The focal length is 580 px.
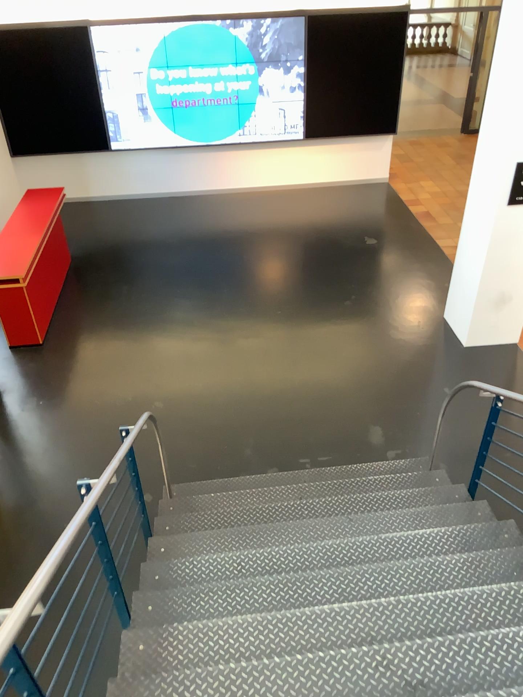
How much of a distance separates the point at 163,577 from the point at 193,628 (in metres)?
0.56

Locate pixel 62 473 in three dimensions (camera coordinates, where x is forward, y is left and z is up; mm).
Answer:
(4879, 1670, -1122)

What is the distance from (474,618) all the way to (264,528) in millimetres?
1445

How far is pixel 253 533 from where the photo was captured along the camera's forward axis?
11.7ft

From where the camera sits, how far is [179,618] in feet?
8.75

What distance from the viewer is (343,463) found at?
4949mm

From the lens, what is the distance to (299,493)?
4246 millimetres

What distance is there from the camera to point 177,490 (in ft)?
15.1

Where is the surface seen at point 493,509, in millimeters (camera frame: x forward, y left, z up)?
(3584, -1444, -1044)

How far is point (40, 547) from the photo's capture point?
4.48 m

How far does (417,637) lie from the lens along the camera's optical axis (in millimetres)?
2426

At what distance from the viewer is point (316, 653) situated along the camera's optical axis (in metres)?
2.32

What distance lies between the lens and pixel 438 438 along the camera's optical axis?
431 cm

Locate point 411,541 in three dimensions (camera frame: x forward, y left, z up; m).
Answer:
(3.26, -0.85, -1.14)

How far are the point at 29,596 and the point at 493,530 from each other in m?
2.65
